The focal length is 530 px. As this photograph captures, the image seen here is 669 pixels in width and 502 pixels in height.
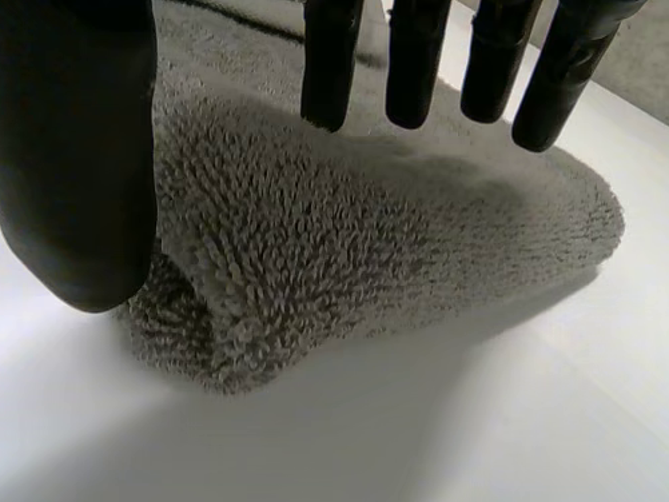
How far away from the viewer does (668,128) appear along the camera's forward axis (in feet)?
1.947

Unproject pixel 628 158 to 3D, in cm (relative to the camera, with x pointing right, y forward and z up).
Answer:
(27.7, 49.8, 8.7)

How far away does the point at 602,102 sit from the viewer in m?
0.593

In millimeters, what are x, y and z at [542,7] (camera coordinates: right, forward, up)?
(259, 659, 304)

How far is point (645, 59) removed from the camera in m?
0.602

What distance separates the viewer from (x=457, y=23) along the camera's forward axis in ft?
2.065

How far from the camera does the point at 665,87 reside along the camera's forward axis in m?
0.596

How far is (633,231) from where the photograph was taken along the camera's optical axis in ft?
1.323

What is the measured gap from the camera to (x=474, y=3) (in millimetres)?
701

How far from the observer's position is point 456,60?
55.6 cm

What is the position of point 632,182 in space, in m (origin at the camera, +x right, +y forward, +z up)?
(0.261, 0.463, 0.060)

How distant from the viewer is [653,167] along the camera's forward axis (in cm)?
49.9
